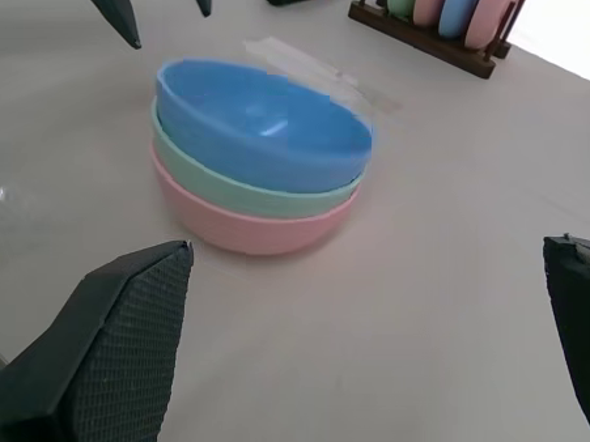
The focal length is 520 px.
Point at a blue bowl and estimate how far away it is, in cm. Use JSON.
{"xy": [260, 107], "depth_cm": 36.7}
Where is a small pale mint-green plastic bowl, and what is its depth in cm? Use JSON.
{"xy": [243, 199], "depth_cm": 27.7}
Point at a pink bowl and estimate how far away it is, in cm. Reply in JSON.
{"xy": [226, 229], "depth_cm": 29.5}
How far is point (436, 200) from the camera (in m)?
0.419
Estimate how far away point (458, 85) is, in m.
0.623
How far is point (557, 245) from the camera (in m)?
0.095
